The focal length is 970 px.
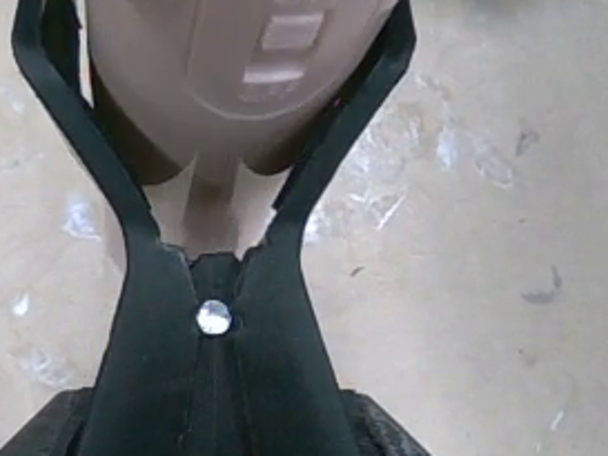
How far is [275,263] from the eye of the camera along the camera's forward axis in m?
0.120

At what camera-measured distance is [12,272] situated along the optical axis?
427mm

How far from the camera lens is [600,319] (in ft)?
1.400

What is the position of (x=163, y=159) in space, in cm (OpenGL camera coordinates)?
(-1.8, 0.9, -12.2)

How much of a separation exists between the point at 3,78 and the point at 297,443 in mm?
389

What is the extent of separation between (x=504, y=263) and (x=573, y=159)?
0.059 meters

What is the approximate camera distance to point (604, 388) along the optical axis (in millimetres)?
417

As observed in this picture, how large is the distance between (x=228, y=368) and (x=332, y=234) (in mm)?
325

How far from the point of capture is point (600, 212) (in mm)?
442

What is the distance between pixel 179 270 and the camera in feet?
0.388

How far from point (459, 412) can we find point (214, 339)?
0.316m

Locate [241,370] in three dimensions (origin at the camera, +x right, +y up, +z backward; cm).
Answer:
(-0.7, -1.6, -11.1)

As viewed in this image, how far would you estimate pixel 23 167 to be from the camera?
0.443 m

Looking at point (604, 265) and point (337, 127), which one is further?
point (604, 265)

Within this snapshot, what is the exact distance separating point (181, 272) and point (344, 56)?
0.115ft

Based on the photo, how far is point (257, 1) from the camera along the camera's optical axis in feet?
0.282

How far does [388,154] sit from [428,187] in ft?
0.078

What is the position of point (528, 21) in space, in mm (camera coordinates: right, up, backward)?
(104, 96, -470)

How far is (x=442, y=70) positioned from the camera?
1.513 ft
